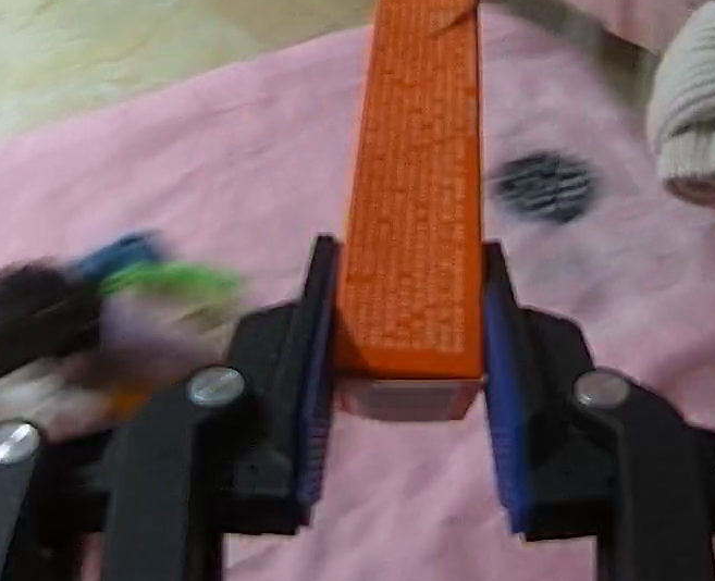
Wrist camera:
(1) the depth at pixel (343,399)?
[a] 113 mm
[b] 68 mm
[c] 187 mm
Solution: a
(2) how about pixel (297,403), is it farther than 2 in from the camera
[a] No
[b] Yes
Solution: b
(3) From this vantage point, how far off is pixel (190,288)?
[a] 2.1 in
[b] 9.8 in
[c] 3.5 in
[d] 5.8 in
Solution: b
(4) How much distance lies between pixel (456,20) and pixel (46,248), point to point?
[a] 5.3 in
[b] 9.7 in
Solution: b
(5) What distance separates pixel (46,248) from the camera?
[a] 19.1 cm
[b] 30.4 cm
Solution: b
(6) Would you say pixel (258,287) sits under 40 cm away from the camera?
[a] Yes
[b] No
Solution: a
